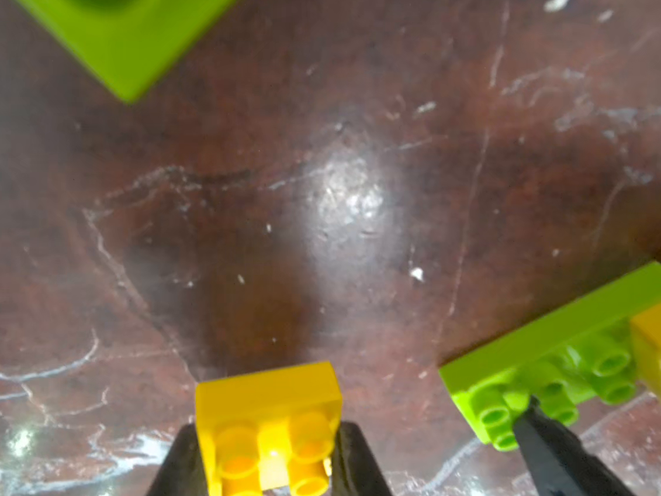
[request] What is the depth value of the yellow brick at (267, 417) (cm)? Digits only.
[reply] 8.4
[request] What's the grasp width for the yellow brick at (267, 417) (cm)? Digits only.
[reply] 3.0
